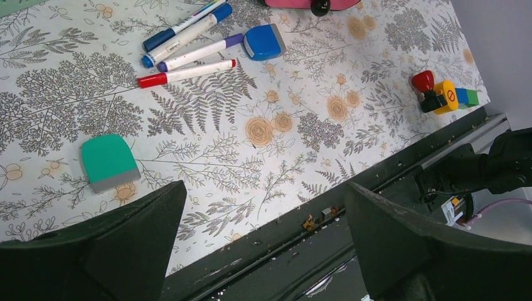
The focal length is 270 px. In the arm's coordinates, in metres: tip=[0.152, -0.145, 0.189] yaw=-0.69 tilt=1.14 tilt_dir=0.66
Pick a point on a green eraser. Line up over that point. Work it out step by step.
Green eraser: pixel (108, 162)
Where the gripper would land: (195, 200)
Offset right in the image ≈ -0.090 m
Offset up in the image ≈ 0.034 m
Image right, in the arm's axes = (cos(yaw), sin(yaw)) = (cos(-0.69), sin(-0.69)) = (0.771, -0.637)
Image up, in the arm's axes = (-sin(yaw), cos(yaw)) = (0.637, 0.771)
Move = offset right · image right + offset up · image up = -0.090 · (0.771, -0.637) + 0.034 · (0.637, 0.771) = (-0.048, 0.084) m
Goal = tip + move = (0.152, -0.145) + (-0.048, 0.084) = (0.104, -0.061) m
Distance to move = √((-0.048)² + 0.084²) = 0.097 m
Lined up to begin with (within 0.02 m)? 0.097 ≥ 0.02, so no
